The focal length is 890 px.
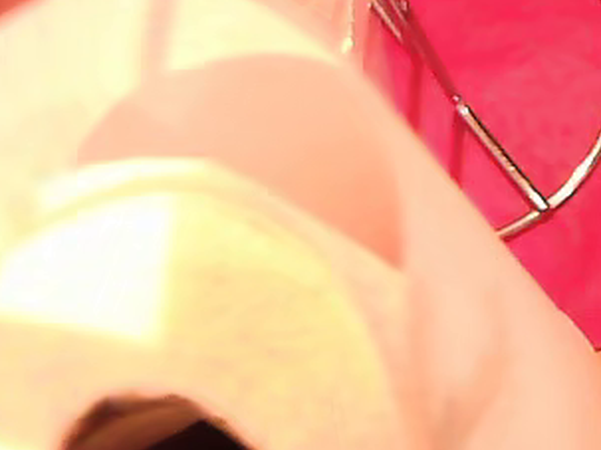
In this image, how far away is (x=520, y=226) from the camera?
320mm

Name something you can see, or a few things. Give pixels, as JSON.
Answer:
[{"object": "roll", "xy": [215, 272]}]

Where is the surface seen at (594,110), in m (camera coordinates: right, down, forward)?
(0.106, -0.041, 0.323)

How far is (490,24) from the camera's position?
0.35 meters

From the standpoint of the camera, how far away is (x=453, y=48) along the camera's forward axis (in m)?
0.35

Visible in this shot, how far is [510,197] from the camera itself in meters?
0.33

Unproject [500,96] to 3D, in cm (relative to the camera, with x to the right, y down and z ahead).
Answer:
(7.5, -4.8, 33.8)

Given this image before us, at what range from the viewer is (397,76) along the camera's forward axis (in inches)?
14.04

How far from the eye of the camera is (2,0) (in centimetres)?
45.0

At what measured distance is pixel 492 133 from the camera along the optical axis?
1.101ft

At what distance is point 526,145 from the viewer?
0.33 metres
